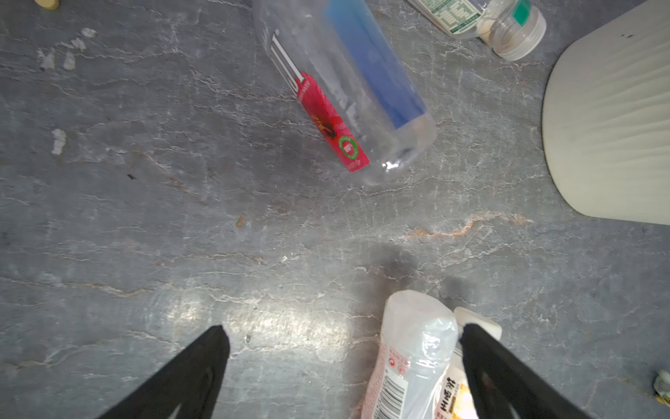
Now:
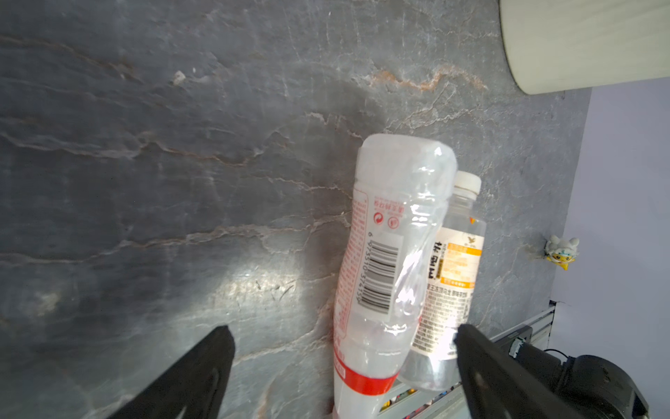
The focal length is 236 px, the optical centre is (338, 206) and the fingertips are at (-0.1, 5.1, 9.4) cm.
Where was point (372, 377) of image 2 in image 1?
out of view
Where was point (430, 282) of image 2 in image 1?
[442, 413]
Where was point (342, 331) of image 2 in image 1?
out of view
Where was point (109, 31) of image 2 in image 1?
[258, 243]
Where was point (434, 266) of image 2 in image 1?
[447, 400]
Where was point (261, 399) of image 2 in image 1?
out of view
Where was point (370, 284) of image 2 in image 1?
[383, 409]
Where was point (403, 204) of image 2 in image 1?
[408, 359]
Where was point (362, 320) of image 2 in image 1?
out of view
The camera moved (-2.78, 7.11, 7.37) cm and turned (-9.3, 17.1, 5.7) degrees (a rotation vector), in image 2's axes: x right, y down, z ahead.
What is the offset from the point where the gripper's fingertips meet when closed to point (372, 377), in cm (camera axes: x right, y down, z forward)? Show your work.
Same point in image 1: out of view, so can't triangulate
Estimated depth ≈ 14.4 cm
Right of the camera ≈ 2.1 cm
Down from the camera ≈ 9.8 cm
From the fingertips = (right, down, depth) − fingertips = (2.1, 9.8, 14.4) − (-0.1, 5.1, 9.4) = (2.2, 4.7, 5.0) cm
Between the fingers? no
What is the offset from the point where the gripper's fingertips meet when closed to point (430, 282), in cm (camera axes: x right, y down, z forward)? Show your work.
Same point in image 1: (442, 413)
Lens distortion: small
Corrected for the turn = (442, 413) rotated by (9.3, -17.1, -5.7) degrees = (373, 334)
Parallax in x = 373 − 430 = -57 px
Pixels from centre = 373 − 338 = 35 px
Depth = (focal length × move right − pixels from centre × move ahead) ÷ parallax = (236 × (-2.78) − 35 × 7.37) ÷ (-57) = (-656.08 − 257.95) ÷ (-57) = -914.03 ÷ (-57) = 16.0 cm
Right of the camera ≈ 6.2 cm
Down from the camera ≈ 4.8 cm
From the fingertips = (right, down, depth) − fingertips = (6.2, 4.8, 16.0) − (-0.1, 5.1, 9.4) = (6.3, -0.3, 6.6) cm
Between the fingers? no
